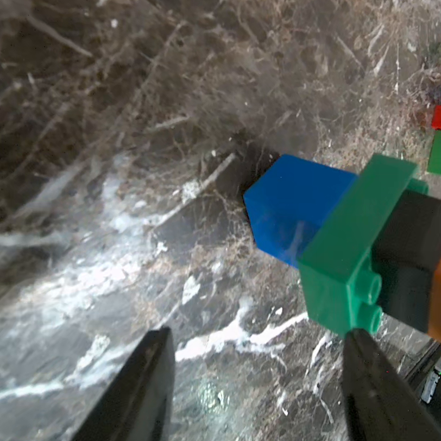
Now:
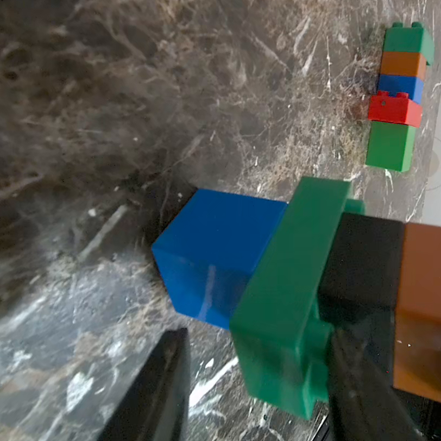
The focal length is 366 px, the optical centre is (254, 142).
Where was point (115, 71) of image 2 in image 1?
[238, 50]
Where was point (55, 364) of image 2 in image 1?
[179, 262]
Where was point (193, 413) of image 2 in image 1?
[262, 350]
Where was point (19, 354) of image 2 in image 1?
[160, 245]
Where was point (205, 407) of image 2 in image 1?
[272, 349]
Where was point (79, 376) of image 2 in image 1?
[192, 278]
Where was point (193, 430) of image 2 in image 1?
[260, 366]
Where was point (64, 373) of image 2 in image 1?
[184, 272]
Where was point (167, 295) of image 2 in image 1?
[253, 238]
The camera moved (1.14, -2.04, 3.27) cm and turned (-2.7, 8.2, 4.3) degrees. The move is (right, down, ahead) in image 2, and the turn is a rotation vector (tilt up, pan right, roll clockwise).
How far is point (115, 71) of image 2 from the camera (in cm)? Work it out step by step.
Same point in image 1: (238, 50)
Lens distortion: small, but non-square pixels can throw off triangulation
Depth ≈ 10.8 cm
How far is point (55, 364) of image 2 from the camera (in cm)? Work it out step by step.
Same point in image 1: (179, 262)
Lens distortion: small, but non-square pixels can throw off triangulation
Depth ≈ 10.6 cm
